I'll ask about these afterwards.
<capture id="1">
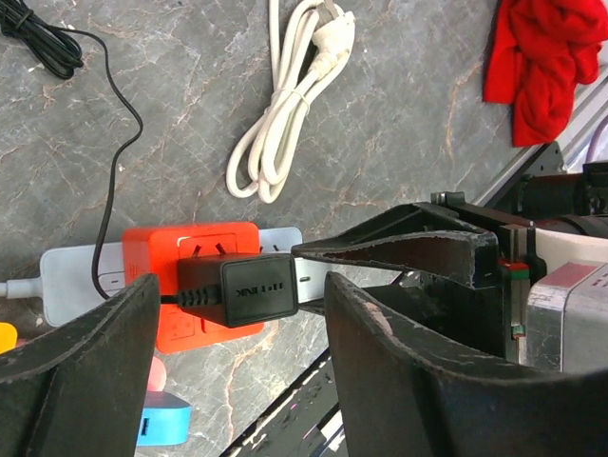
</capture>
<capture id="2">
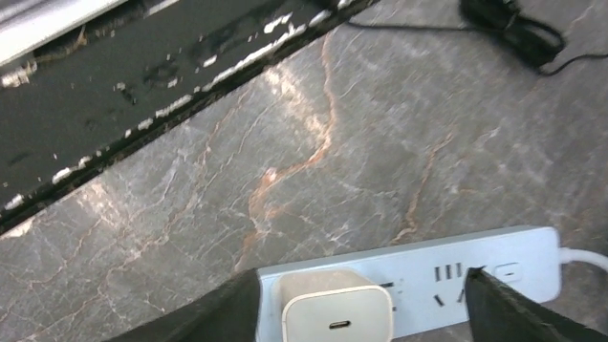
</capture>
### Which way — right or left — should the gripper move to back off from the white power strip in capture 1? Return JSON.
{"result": "right"}

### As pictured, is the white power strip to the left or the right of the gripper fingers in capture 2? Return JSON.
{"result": "right"}

